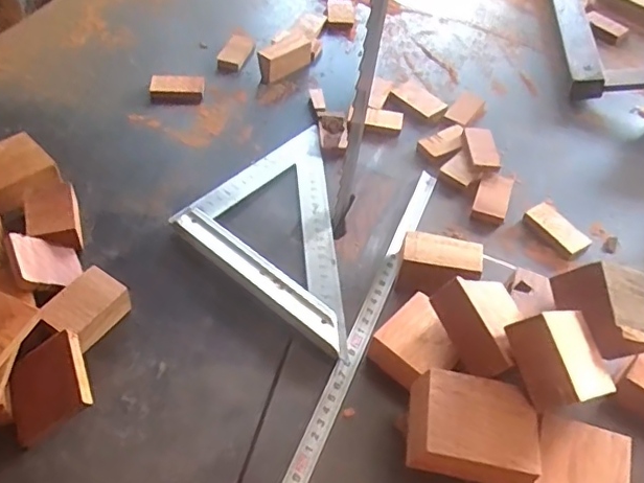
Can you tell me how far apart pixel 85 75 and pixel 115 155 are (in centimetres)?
13.3

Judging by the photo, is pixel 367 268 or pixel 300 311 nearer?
pixel 300 311

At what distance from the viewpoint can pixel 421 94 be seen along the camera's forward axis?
2.096ft

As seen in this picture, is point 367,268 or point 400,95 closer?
point 367,268

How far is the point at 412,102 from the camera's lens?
63.3 centimetres

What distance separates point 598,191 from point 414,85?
214 millimetres

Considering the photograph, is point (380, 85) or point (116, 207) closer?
point (116, 207)

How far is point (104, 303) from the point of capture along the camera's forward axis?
41.0 centimetres

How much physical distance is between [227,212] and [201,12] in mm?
351

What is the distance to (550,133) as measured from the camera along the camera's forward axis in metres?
0.640

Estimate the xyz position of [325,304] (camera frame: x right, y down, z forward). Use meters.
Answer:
(0.003, 0.048, 0.455)

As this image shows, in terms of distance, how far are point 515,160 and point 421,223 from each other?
0.137 m

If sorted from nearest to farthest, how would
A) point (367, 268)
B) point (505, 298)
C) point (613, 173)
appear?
point (505, 298) < point (367, 268) < point (613, 173)

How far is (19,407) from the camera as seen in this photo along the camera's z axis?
37.1 centimetres

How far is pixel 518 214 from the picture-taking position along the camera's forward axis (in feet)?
1.788

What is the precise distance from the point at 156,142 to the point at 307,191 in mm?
160

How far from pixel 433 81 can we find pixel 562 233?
24.4 centimetres

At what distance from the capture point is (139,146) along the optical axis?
0.562m

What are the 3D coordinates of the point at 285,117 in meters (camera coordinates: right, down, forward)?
(-0.037, -0.127, 0.610)

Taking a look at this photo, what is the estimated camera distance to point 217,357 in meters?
0.430

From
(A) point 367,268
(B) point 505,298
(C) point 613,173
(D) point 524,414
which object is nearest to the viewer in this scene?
(D) point 524,414

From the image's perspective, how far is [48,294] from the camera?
41.8 centimetres

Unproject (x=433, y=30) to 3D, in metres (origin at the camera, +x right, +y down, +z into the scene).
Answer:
(0.136, -0.259, 0.743)
